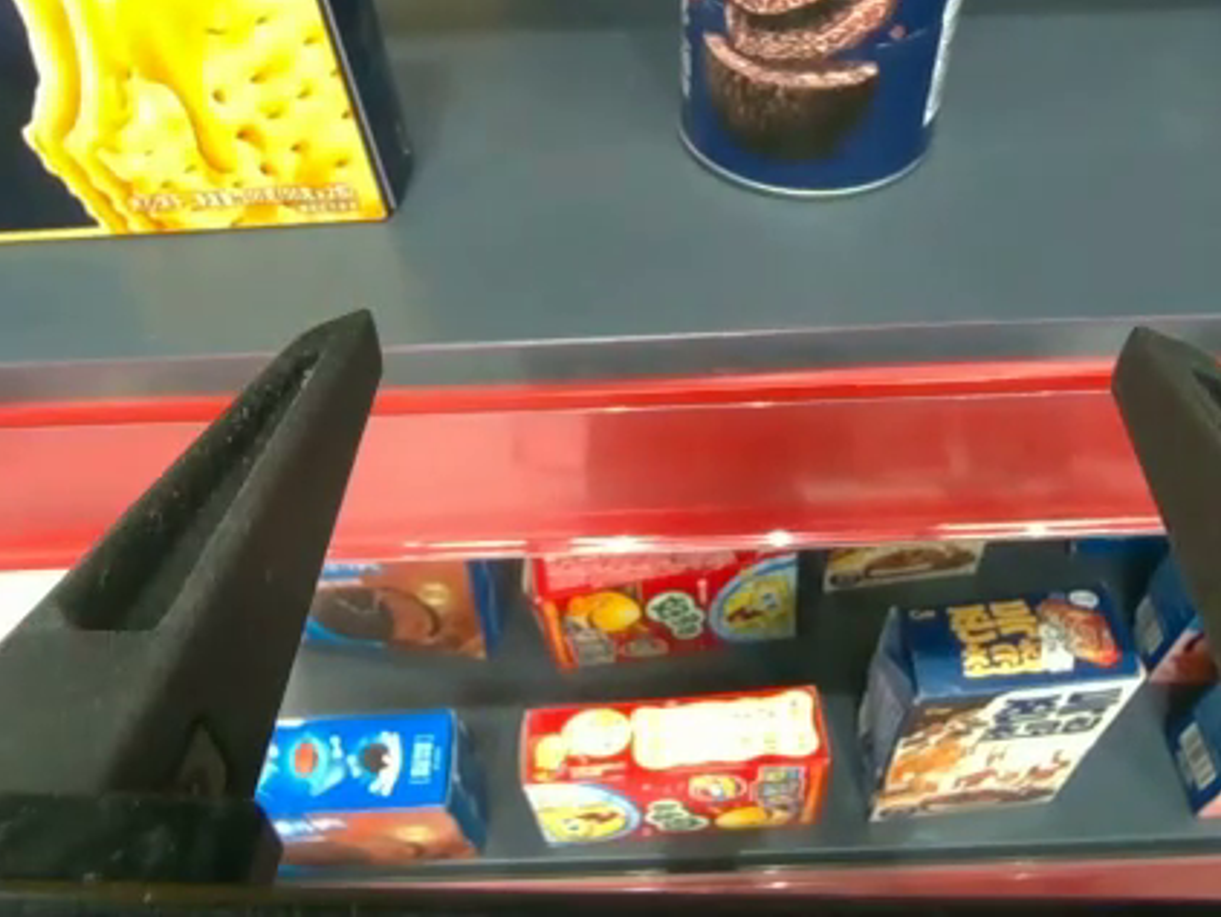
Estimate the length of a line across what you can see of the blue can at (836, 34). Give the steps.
Actual size ≈ 6.3 cm
Edge pixels: (684, 34), (953, 34)
Size in pixels = 953 - 684 = 269 px
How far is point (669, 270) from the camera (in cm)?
22.6
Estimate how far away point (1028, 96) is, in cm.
26.1
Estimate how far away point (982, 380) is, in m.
0.21
